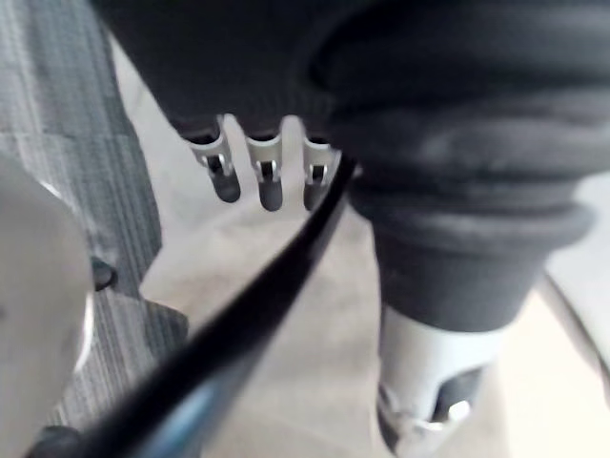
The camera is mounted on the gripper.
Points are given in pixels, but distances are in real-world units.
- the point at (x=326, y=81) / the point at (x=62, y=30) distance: 0.733 m
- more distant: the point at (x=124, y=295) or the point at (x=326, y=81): The point at (x=124, y=295)
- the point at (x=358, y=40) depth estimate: 0.054 m
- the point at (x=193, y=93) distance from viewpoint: 0.076 m
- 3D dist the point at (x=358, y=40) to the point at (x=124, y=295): 0.612 m
